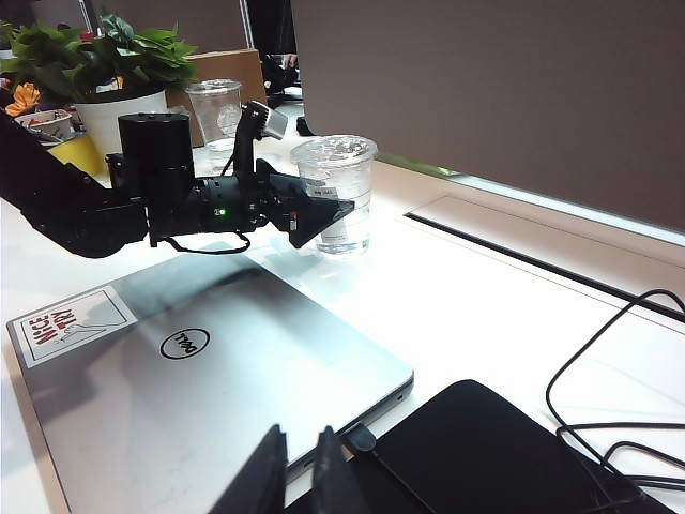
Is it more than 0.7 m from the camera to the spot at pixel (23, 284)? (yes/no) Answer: no
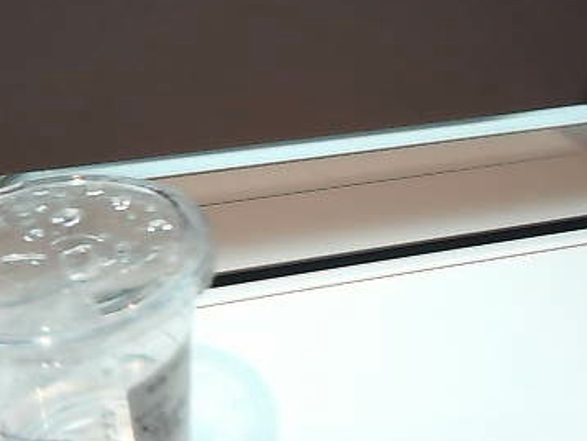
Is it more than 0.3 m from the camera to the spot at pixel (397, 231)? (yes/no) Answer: yes
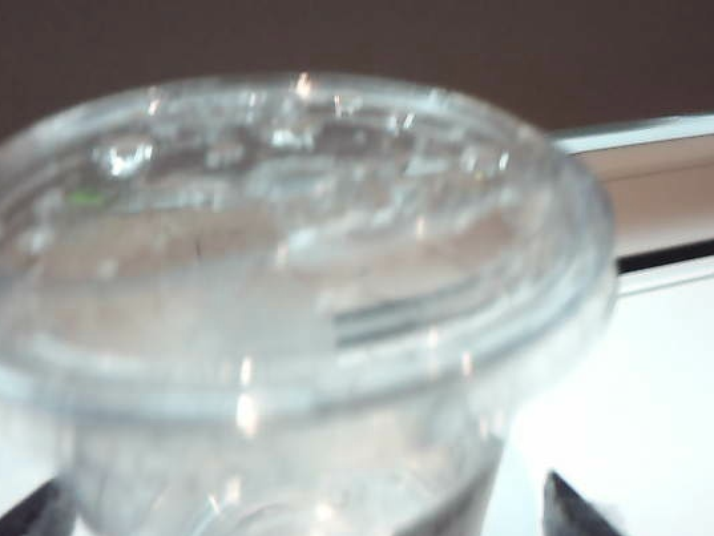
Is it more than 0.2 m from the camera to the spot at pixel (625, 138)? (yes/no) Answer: yes
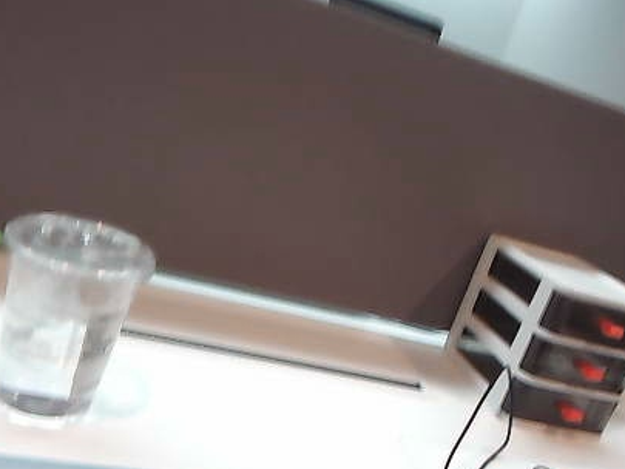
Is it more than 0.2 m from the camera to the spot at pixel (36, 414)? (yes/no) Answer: yes
